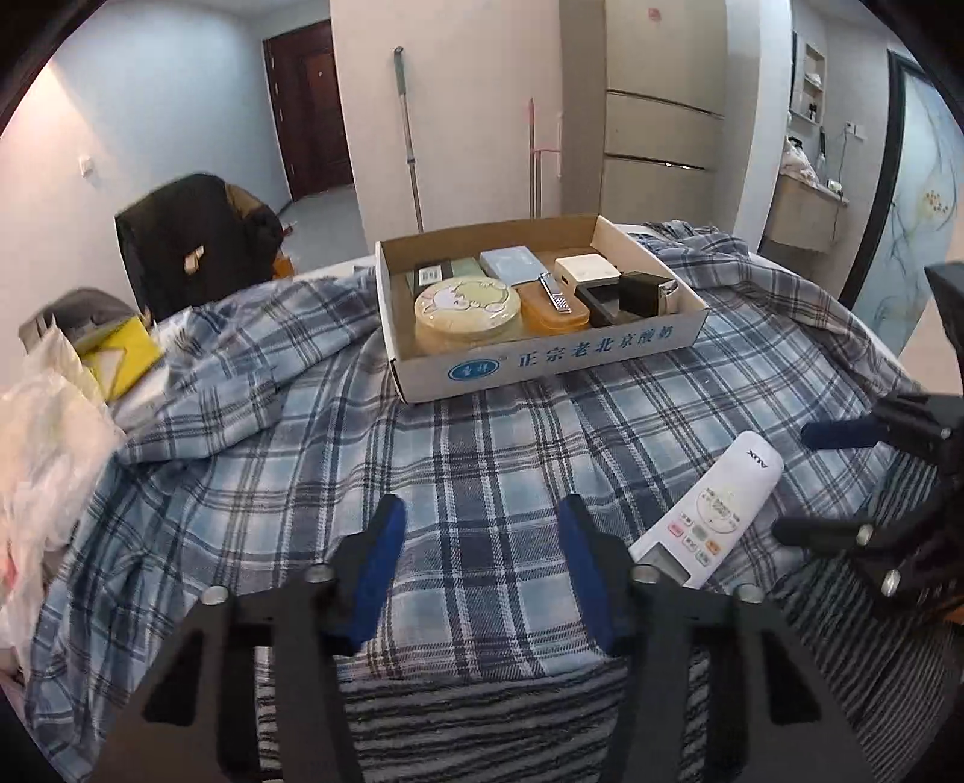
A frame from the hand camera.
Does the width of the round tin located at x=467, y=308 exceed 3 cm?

Yep

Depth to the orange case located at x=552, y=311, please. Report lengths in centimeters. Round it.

27 cm

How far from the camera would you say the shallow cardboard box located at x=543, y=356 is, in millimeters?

231 mm

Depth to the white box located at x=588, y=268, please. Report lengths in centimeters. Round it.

31 cm

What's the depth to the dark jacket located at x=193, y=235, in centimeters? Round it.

90 cm

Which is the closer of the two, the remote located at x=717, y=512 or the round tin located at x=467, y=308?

The remote

